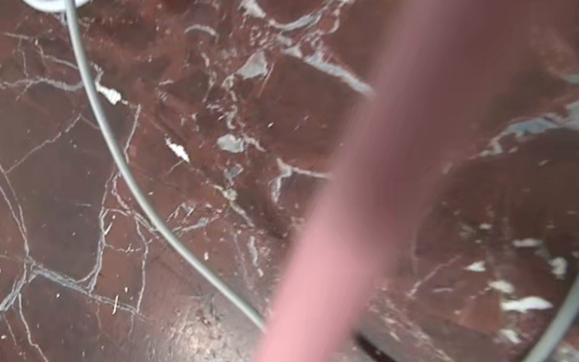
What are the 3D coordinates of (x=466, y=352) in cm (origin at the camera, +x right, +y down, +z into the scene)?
(5.6, 5.3, 17.0)

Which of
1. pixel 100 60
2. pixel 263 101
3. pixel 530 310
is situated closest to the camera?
pixel 530 310

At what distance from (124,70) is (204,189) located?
0.074 metres

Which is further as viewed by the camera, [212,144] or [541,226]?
[212,144]

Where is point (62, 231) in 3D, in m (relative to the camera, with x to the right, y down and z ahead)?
(-0.124, 0.026, 0.240)

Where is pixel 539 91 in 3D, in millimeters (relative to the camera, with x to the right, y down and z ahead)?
(76, -26, 167)

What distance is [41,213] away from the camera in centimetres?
24.7

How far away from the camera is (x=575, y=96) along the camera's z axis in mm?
164

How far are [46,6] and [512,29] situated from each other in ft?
0.677

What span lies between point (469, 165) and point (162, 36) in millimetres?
143

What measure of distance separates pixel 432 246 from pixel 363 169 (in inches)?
1.36

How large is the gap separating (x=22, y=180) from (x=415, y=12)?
21.9 cm

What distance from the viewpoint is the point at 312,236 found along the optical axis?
0.191 m

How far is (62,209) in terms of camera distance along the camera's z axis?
0.791ft

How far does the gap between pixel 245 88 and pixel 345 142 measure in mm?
49

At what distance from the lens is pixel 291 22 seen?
0.649ft

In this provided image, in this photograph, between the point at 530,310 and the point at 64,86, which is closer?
the point at 530,310

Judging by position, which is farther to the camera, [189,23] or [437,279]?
[189,23]

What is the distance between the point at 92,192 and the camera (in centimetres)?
23.3

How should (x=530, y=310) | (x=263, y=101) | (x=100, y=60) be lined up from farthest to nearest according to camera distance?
(x=100, y=60) → (x=263, y=101) → (x=530, y=310)

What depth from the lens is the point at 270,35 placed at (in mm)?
201

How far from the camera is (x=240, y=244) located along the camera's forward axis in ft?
0.661

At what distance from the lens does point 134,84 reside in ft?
0.743
